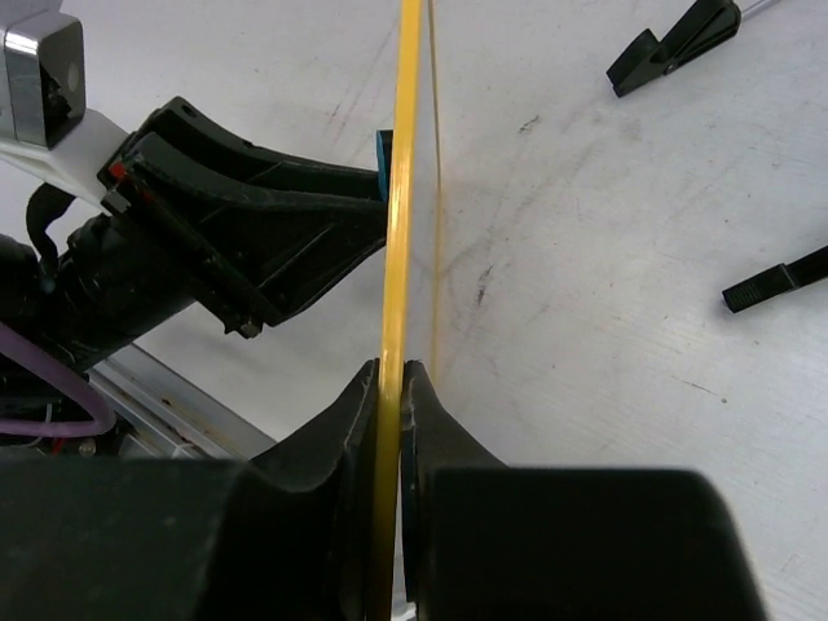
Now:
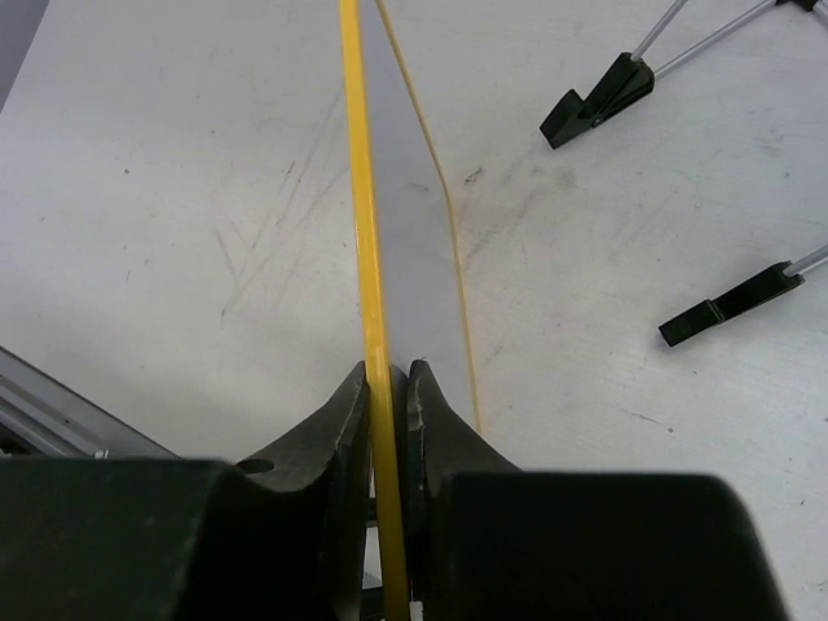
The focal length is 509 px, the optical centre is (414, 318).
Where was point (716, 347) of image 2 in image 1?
[782, 316]
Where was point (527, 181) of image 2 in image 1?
[587, 131]
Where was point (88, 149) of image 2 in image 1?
[130, 85]
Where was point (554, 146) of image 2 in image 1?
[620, 94]
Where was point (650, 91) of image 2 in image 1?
[733, 34]
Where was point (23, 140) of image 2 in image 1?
hidden
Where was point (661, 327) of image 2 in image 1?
[725, 292]
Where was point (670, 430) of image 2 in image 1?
[724, 400]
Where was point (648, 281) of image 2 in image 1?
[713, 243]
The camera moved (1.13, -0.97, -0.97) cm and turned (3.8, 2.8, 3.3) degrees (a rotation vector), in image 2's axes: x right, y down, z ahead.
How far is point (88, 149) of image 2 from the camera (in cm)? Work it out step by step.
Same point in image 1: (130, 85)
Lens distortion: small
With the camera's turn undone = (130, 85) rotated by (-3.8, -2.8, -3.3) degrees = (93, 136)
Shift in y = 136 - 149 = -13 px
Pixels from centre = 136 - 318 = -182 px
Depth = (focal length * move down - pixels from centre * move ahead) / shift = (509 * (-0.97) - (-182) * (-0.97)) / (-13) = (-493.73 - 176.54) / (-13) = -670.27 / (-13) = 51.6 cm
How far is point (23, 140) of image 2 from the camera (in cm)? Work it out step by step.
Same point in image 1: hidden, so can't triangulate
Depth by eye ≈ 56.4 cm
